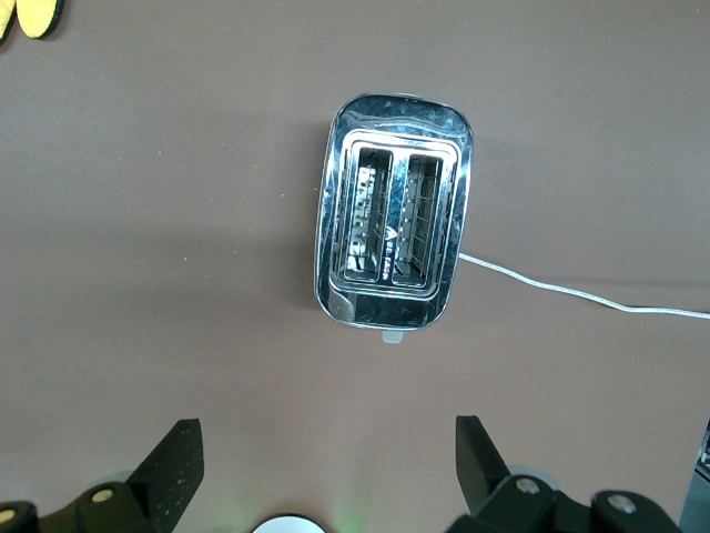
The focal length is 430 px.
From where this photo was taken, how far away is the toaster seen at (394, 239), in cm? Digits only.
45.6
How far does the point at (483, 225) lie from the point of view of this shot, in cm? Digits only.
64.0
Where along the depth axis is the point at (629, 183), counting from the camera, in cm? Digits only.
63.6
